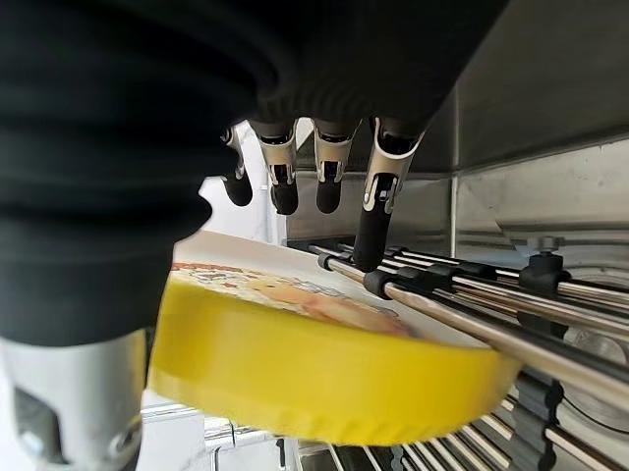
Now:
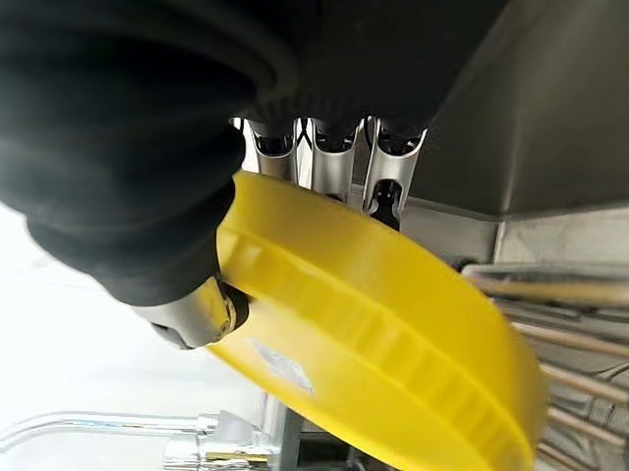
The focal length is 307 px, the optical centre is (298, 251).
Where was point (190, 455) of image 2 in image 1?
[227, 422]
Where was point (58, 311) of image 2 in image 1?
hidden
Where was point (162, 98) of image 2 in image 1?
on the gripper
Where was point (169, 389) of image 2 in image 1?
hidden
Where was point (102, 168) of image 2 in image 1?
on the gripper
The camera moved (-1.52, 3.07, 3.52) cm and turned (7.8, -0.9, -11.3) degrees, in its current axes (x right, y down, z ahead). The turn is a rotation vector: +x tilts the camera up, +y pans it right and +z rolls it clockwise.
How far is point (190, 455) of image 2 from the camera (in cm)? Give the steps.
Match in image 1: (227, 422)
Lens distortion: small
Without the rotation = (227, 422) rotated by (-7.8, 0.9, 11.3) degrees = (187, 461)
Parallax in y = 461 - 455 = 6 px, too small to triangulate
Estimated depth: about 31.2 cm
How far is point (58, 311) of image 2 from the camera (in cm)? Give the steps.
Match in image 1: hidden, so can't triangulate
Estimated depth: about 41.5 cm
